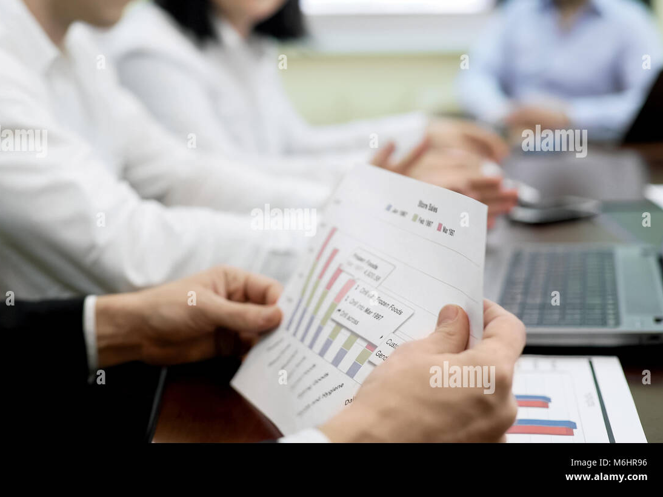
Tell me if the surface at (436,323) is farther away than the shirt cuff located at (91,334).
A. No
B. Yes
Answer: A
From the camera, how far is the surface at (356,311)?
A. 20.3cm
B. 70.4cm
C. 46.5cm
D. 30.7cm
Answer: B
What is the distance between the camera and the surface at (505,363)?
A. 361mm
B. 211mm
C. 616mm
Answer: C
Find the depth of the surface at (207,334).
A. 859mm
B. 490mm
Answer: A
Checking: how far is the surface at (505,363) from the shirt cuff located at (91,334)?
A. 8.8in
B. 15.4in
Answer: B
